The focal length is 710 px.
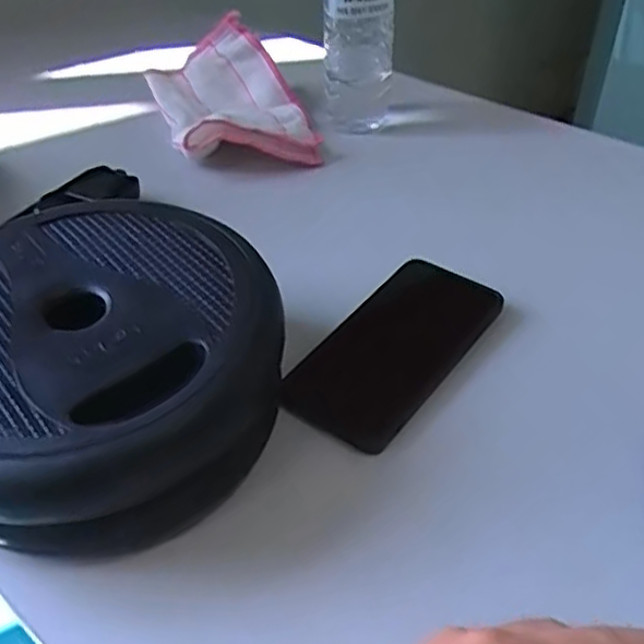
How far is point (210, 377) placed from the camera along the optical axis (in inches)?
12.83

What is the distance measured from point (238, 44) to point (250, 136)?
0.14 m

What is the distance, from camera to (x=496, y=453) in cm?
40.1

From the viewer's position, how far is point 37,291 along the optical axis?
364 millimetres

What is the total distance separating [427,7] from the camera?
4.992 ft

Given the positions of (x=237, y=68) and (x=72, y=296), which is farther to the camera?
(x=237, y=68)

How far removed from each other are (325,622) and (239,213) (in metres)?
0.37

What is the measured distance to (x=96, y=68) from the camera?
2.565 feet

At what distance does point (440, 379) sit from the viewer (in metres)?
0.43

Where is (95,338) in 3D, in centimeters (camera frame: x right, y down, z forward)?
(-11.1, 0.8, 34.3)

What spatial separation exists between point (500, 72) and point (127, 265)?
1412mm

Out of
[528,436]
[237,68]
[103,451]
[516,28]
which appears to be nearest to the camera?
[103,451]

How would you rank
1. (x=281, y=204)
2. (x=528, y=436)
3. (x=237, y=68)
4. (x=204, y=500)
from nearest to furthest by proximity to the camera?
(x=204, y=500), (x=528, y=436), (x=281, y=204), (x=237, y=68)

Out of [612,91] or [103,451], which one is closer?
[103,451]

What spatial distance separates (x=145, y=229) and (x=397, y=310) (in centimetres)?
16.9

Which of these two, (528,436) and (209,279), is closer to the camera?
(209,279)

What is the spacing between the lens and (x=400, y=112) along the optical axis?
0.66 metres

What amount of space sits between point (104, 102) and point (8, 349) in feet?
1.49

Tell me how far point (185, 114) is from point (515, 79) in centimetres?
113.8

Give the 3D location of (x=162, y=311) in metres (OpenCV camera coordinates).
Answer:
(-0.080, -0.005, 0.352)

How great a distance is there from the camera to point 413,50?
1551 millimetres

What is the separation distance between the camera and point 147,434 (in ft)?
1.01

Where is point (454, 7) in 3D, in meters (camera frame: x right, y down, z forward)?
(0.284, -0.675, 1.515)
